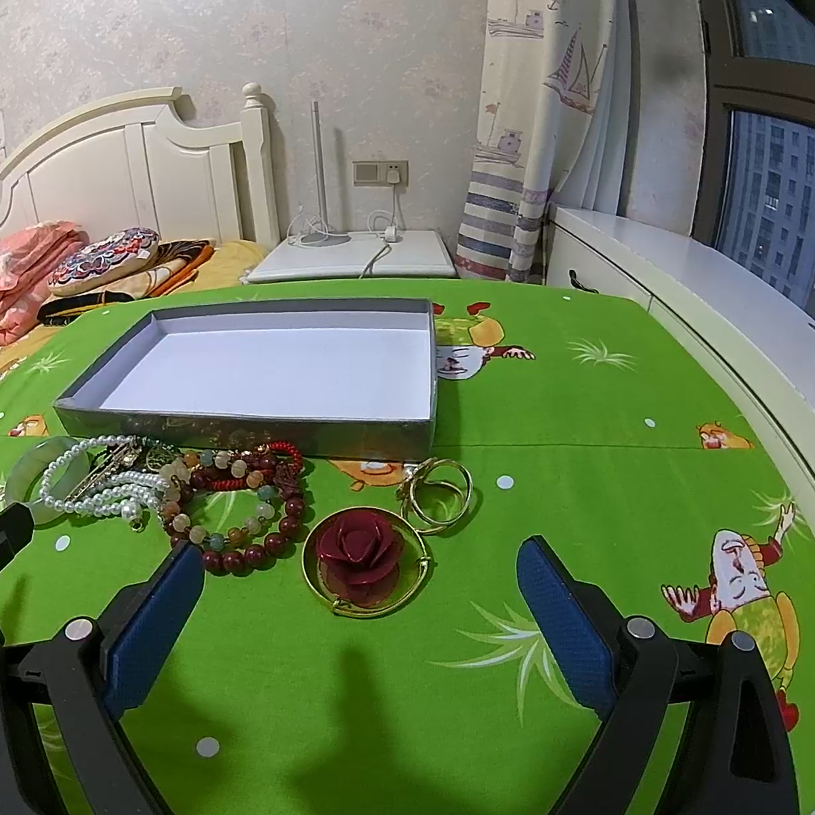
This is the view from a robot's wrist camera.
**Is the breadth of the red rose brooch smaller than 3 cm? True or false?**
false

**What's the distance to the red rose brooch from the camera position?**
17.7 cm

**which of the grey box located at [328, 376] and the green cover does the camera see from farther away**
the grey box

